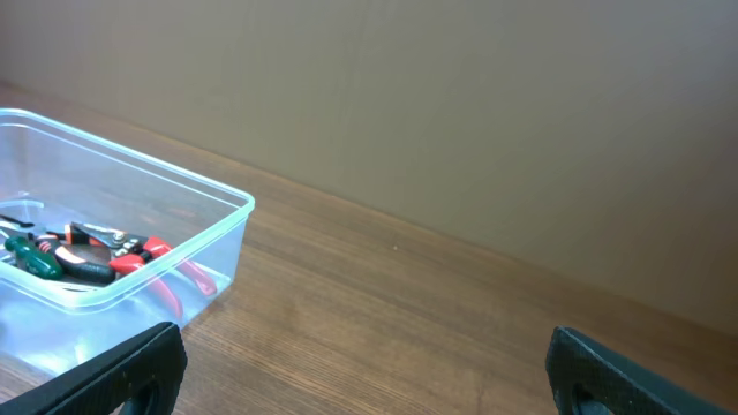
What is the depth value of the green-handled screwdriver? 0.320 meters
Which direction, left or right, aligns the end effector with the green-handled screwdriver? left
